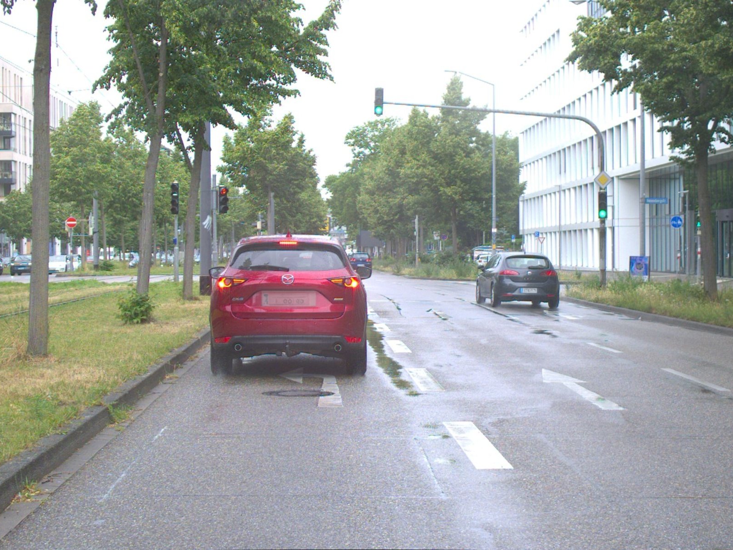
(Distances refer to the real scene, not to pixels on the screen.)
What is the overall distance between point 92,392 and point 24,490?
4.82 metres

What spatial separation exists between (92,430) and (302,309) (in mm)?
5785

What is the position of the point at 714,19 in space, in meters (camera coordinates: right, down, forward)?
(6.53, -4.76, 29.56)

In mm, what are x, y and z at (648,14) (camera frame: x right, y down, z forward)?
(6475, -5955, 36229)

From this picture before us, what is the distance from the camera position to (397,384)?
17.2 m

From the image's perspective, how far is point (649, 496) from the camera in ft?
31.9

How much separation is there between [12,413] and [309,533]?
4742mm

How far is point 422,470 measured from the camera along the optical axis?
10.7 meters

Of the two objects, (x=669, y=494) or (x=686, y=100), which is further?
(x=686, y=100)

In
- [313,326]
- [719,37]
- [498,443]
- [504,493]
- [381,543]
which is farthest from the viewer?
[719,37]

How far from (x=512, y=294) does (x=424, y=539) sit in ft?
106

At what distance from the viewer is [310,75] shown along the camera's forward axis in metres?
36.8

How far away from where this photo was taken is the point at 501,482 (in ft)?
33.5

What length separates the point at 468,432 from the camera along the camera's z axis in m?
13.1

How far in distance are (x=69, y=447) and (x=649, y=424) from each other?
527 cm

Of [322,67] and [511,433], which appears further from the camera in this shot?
[322,67]

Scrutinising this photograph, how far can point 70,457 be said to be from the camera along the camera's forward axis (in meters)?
10.7

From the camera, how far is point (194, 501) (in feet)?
30.8

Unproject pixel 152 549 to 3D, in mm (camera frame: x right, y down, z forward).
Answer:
(-1073, 1365, 7848)

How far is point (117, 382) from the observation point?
596 inches

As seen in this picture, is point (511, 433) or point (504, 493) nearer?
point (504, 493)

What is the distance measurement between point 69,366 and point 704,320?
17.9 meters

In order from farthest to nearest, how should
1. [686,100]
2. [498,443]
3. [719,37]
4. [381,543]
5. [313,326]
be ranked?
[686,100], [719,37], [313,326], [498,443], [381,543]
